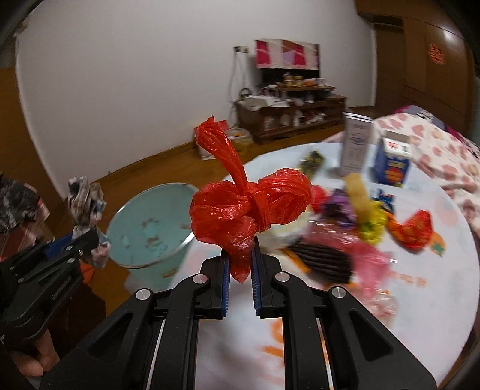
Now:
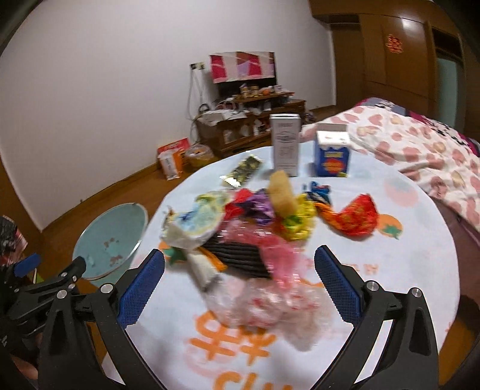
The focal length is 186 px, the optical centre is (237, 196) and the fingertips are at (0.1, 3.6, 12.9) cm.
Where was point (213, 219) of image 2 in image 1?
[300, 218]
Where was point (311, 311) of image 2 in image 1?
[387, 318]
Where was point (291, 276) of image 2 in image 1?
[375, 285]
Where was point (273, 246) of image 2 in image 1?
[366, 255]
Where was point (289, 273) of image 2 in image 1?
[374, 281]
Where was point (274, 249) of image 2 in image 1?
[368, 257]
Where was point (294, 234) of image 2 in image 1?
[367, 240]
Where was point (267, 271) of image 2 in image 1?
[351, 278]
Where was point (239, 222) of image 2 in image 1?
[324, 224]
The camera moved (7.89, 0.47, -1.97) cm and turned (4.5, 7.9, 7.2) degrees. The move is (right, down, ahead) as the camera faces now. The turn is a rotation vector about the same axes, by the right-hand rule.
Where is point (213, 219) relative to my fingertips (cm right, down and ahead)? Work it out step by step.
Match in image 1: (300, 218)
Lens distortion: small
Corrected for the turn = (300, 218) rotated by (-4.5, -7.9, -7.2) degrees = (276, 226)
Disparity in x = 276 − 213 = 63 px
Pixels from centre = 276 − 237 = 39 px
Depth = (focal length × move right − pixels from centre × move ahead) / disparity = (186 × 7.89 − 39 × (-1.97)) / 63 = (1467.54 − (-76.83)) / 63 = 1544.37 / 63 = 24.5 cm
Right of the camera = (x − centre x) × depth / focal length = (213 − 237) × 24.5 / 186 = -3.2 cm
Down from the camera = (y − centre y) × depth / focal length = (219 − 196) × 24.5 / 186 = 3.0 cm
From the fingertips = (right, down, depth) − fingertips = (-3.2, 3.0, 24.5) − (0.1, 3.6, 12.9) = (-3.3, -0.6, 11.6) cm
Between the fingers? no
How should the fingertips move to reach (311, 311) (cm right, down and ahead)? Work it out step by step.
Match in image 1: (387, 318)
Lens distortion: too large to triangulate
Estimated depth ≈ 14.1 cm
Right of the camera ≈ 7.0 cm
Down from the camera ≈ 10.8 cm
From the fingertips = (right, down, depth) − fingertips = (7.0, 10.8, 14.1) − (0.1, 3.6, 12.9) = (6.9, 7.2, 1.2) cm
Between the fingers? no
